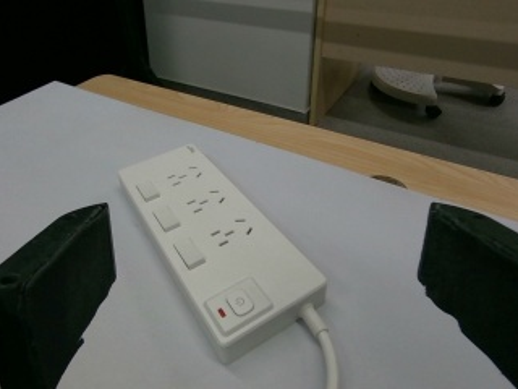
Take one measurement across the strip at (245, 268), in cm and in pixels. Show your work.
True span ≈ 8.4 cm
Endpoints: (190, 300), (290, 243)
Apparent span = sqrt((290 - 190)^2 + (300 - 243)^2) = 115 px
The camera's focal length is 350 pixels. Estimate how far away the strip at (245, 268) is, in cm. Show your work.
Depth = focal length * true span / apparent span = 350 * 8.4 / 115 = 25.6 cm
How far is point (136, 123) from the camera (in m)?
0.47
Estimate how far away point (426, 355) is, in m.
0.22
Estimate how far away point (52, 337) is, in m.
0.07
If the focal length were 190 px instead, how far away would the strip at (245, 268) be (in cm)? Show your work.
Depth = focal length * true span / apparent span = 190 * 8.4 / 115 = 13.9 cm
